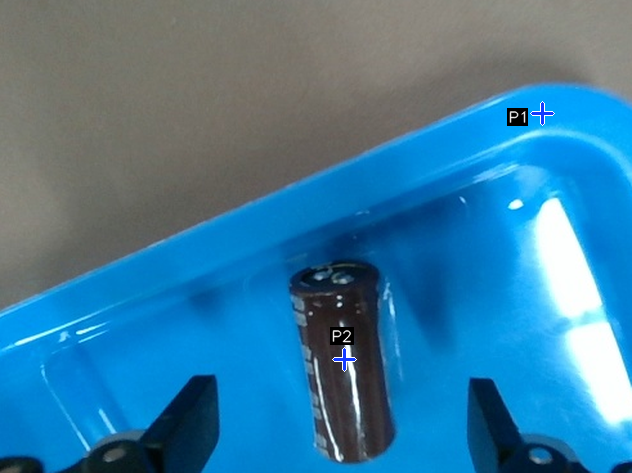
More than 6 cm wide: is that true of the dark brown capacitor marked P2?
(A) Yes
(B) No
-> (B) No
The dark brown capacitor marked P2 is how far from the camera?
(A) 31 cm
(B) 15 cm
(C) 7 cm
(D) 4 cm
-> (B) 15 cm
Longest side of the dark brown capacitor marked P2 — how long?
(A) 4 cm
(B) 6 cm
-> (B) 6 cm
